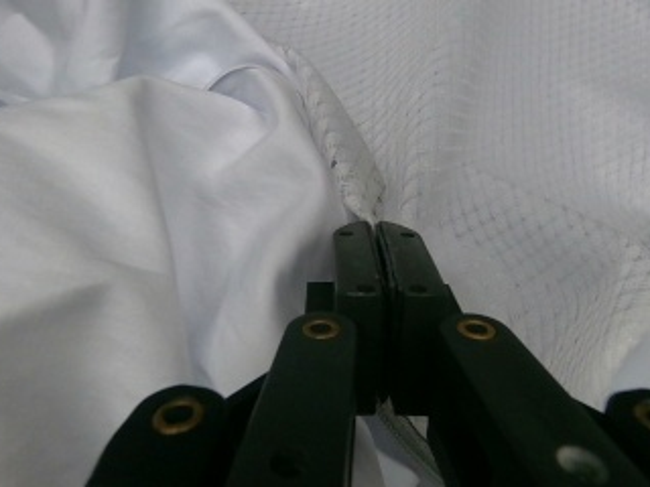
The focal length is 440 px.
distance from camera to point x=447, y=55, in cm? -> 23.3cm
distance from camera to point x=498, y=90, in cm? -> 23.3cm
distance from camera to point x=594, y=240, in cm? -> 19.8cm
